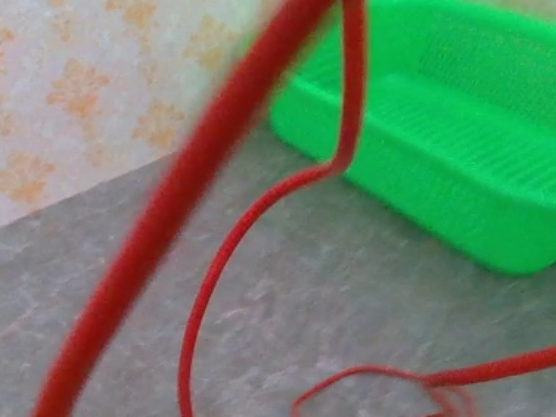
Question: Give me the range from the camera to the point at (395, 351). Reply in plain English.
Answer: Depth: 39.9 cm.

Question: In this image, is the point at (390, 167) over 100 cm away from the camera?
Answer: Nope.

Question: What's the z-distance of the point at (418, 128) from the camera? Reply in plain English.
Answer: The camera is 62.3 cm from the point at (418, 128).

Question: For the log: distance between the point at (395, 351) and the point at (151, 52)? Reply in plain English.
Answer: They're about 34.2 cm apart.

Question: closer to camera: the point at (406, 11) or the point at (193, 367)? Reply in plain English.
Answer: The point at (193, 367) is closer to the camera.

